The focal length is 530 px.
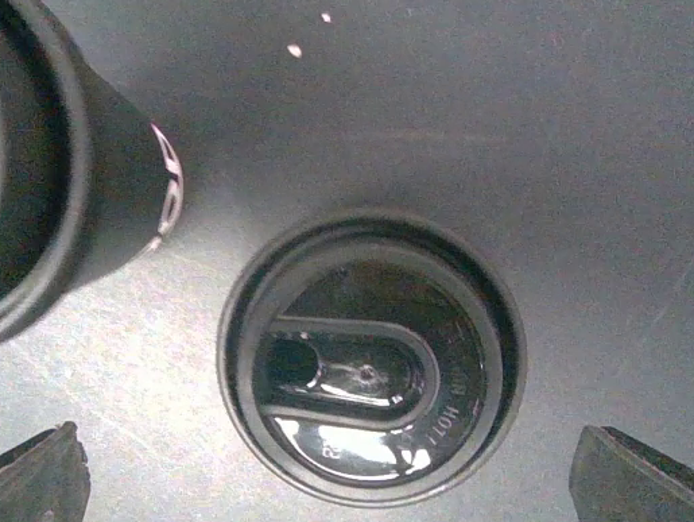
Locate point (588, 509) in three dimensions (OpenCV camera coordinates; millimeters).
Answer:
(41, 42, 91)

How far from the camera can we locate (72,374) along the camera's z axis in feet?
0.706

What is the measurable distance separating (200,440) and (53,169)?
14.9 centimetres

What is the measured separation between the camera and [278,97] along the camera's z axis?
208 mm

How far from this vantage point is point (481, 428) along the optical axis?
0.459ft

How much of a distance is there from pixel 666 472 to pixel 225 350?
0.105 m

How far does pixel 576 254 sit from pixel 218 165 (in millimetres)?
146

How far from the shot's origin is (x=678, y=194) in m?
0.213

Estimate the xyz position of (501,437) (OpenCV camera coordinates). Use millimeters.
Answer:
(43, 49, 147)

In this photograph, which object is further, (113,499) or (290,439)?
(113,499)

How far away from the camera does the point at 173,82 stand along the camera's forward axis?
20.7cm

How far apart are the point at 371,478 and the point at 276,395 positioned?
3.5cm

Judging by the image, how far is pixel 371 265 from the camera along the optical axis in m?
0.138

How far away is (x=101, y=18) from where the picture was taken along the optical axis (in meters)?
0.205

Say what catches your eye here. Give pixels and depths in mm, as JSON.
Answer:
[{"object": "lidded cup", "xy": [369, 359], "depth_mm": 142}]

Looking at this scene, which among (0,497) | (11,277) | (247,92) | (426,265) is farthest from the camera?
(247,92)

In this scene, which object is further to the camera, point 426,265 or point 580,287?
point 580,287

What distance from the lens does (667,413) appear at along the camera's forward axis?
219mm
